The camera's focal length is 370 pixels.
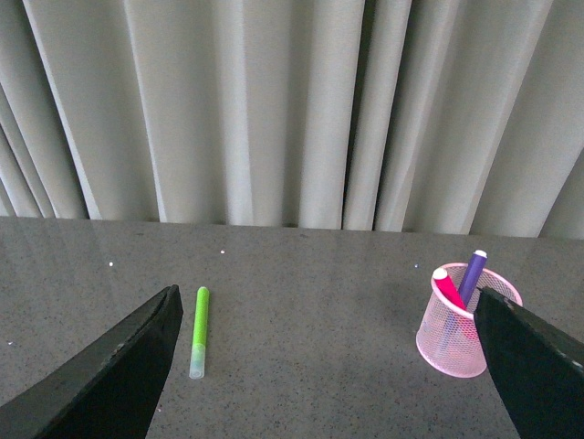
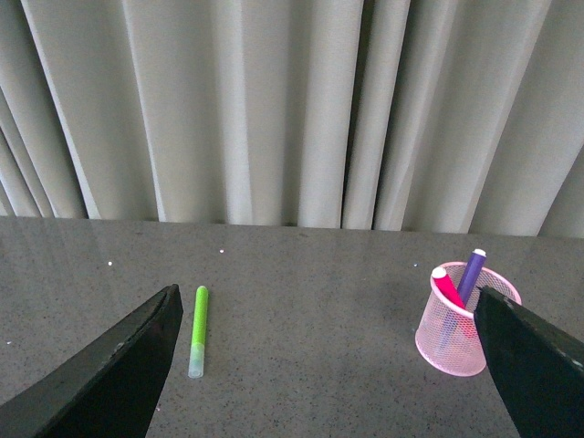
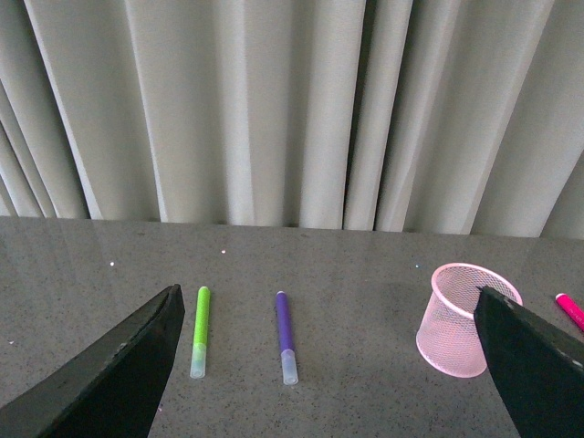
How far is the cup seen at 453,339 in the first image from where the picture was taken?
382 millimeters
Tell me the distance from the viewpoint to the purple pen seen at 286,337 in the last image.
429 millimeters
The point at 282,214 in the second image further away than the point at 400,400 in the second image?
Yes
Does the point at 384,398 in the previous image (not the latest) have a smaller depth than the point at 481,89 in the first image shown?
Yes
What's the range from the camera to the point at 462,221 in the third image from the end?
657 millimeters
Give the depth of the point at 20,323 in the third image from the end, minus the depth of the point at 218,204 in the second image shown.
-239 millimeters
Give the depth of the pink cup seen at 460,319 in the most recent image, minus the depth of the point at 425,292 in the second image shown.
-166 millimeters
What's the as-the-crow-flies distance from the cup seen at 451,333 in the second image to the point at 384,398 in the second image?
98 millimeters
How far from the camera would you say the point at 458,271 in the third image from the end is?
425 millimeters
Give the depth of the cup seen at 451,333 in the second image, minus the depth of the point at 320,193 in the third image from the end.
-249 millimeters
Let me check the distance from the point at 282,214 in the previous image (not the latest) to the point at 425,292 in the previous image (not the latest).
287 millimeters
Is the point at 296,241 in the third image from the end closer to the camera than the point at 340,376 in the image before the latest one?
No
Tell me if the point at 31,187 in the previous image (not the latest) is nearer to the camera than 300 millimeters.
No
